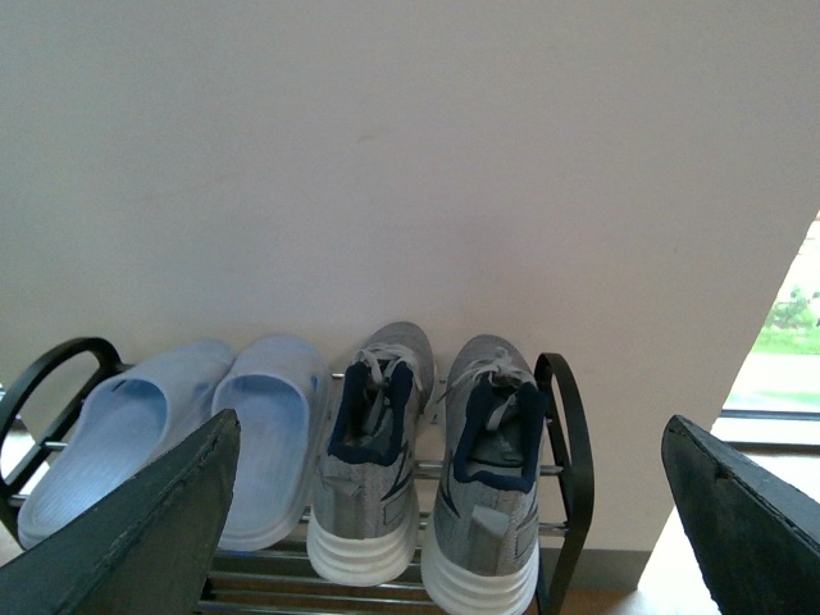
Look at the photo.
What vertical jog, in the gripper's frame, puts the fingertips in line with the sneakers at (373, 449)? 18.1 centimetres down
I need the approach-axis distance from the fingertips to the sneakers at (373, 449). 17.6 centimetres
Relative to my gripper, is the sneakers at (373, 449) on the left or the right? Left
